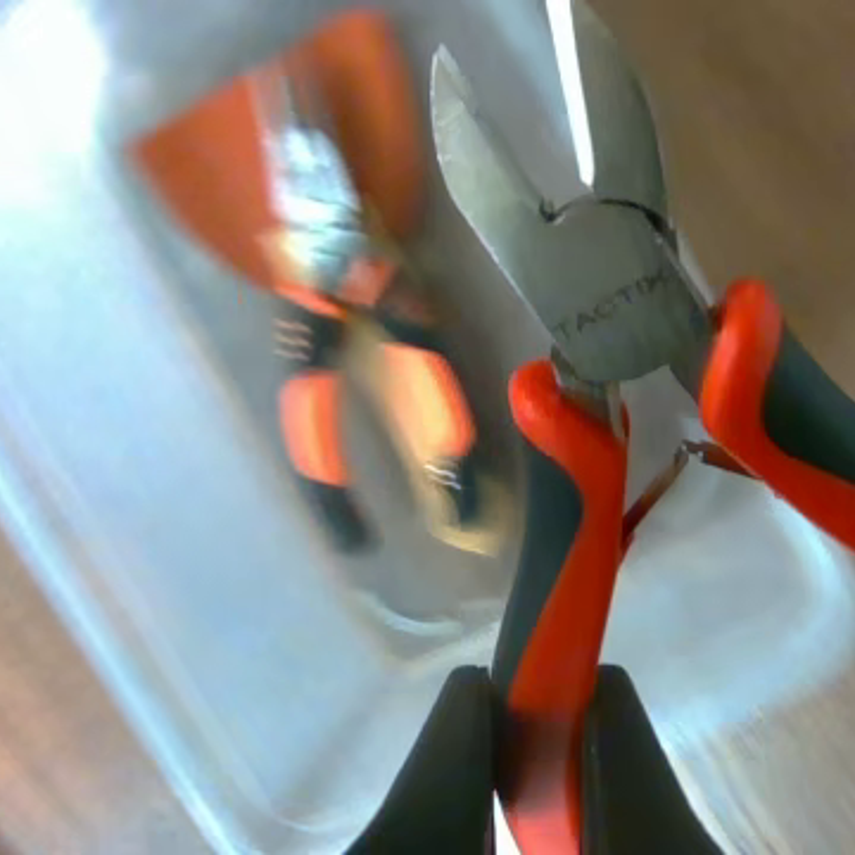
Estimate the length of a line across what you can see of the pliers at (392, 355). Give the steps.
Actual size: about 18.8 cm
Endpoints: (254, 72), (488, 550)
Size in pixels = sqrt((488 - 254)^2 + (550 - 72)^2) = 532 px
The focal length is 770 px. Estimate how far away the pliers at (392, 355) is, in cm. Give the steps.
Distance from the camera = focal length * actual size / size in pixels = 770 * 18.8 / 532 = 27.2 cm
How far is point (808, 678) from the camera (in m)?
0.273
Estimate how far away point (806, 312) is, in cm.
25.4
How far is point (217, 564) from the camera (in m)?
0.314
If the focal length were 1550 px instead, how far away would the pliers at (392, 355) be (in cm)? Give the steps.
Distance from the camera = focal length * actual size / size in pixels = 1550 * 18.8 / 532 = 54.8 cm
